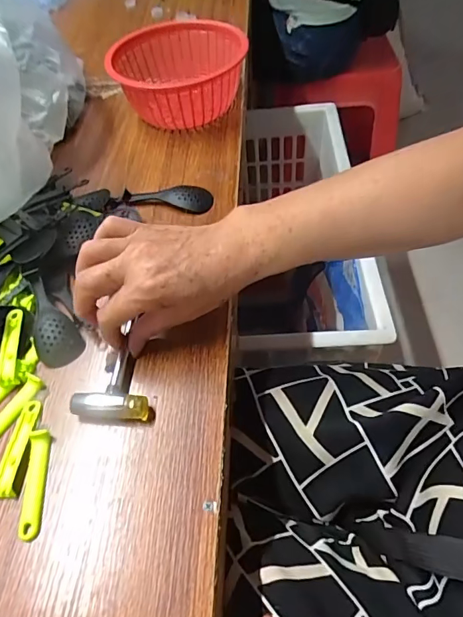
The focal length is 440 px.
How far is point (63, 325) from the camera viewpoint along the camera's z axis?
0.399m

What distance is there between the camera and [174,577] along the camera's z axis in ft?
0.951

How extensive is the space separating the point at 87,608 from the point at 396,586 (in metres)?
0.231

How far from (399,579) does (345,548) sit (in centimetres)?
5.1

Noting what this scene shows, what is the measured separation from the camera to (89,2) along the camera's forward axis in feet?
2.783

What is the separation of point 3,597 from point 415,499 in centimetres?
32.3

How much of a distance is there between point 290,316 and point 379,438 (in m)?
0.646

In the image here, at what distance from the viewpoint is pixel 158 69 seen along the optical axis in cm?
64.9

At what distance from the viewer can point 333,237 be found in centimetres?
35.9

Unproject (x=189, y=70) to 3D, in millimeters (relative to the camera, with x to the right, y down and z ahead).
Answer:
(-63, -354, 653)

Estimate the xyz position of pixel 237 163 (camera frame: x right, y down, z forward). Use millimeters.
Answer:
(7, -178, 539)

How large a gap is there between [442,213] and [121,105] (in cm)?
49.3

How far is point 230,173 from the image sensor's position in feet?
1.739

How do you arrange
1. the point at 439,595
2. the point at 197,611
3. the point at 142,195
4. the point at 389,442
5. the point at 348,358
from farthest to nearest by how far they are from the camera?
the point at 348,358, the point at 142,195, the point at 389,442, the point at 439,595, the point at 197,611

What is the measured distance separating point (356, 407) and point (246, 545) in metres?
0.159

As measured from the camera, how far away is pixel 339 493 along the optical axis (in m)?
0.404

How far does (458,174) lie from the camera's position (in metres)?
0.331

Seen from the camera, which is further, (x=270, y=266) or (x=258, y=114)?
(x=258, y=114)

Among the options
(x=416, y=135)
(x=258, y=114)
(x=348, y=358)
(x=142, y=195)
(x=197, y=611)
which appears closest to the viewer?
(x=197, y=611)

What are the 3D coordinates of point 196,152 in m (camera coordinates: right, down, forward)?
(-0.045, -0.200, 0.563)

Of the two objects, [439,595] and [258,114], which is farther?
[258,114]

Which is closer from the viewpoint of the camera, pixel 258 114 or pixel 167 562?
pixel 167 562

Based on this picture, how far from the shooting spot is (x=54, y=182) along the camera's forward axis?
20.84 inches
